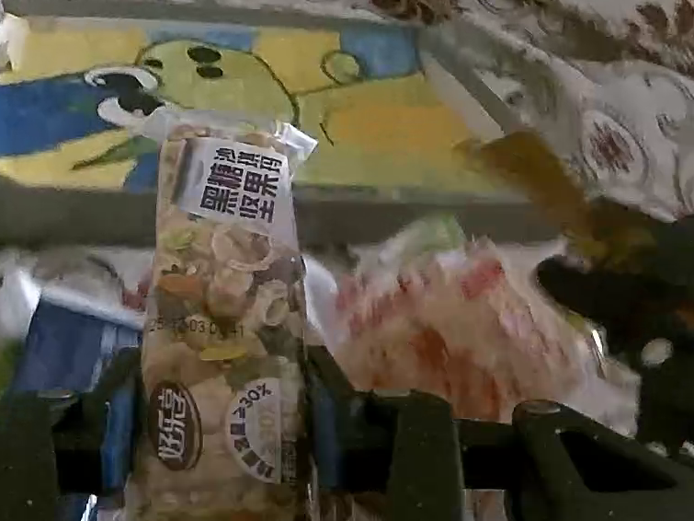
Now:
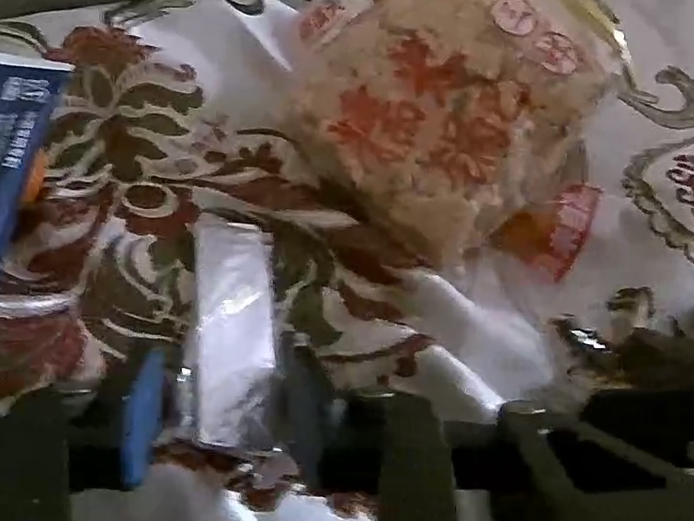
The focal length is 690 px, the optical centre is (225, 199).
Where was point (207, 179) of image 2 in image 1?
hidden
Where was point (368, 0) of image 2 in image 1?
[395, 284]
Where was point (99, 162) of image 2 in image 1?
hidden
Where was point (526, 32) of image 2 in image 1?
[522, 334]
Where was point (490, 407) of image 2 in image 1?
out of view
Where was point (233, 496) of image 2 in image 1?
out of view
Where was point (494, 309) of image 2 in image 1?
out of view
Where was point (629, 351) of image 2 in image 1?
out of view
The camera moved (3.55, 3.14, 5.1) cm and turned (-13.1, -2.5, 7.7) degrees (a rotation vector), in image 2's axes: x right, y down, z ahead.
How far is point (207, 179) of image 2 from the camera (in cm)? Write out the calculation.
Same point in image 1: hidden, so can't triangulate
Estimated depth ≈ 21.3 cm
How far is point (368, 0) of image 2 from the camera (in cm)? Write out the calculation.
Same point in image 1: (395, 284)
Lens distortion: too large to triangulate
Estimated depth ≈ 23.1 cm
